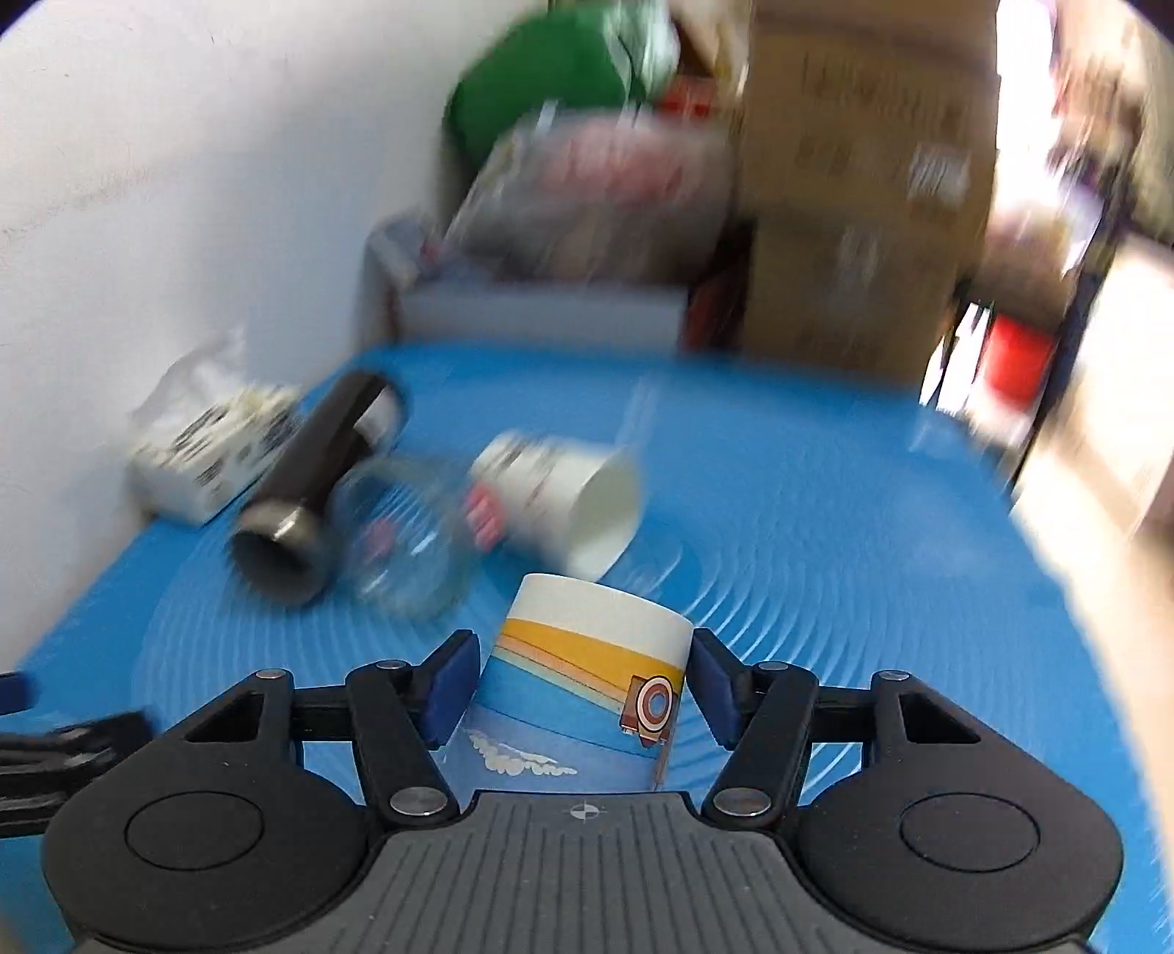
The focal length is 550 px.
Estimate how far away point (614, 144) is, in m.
0.558
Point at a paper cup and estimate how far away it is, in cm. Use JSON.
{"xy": [572, 505], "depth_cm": 26.0}
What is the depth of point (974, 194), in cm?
36.6
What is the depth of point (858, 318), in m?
0.555
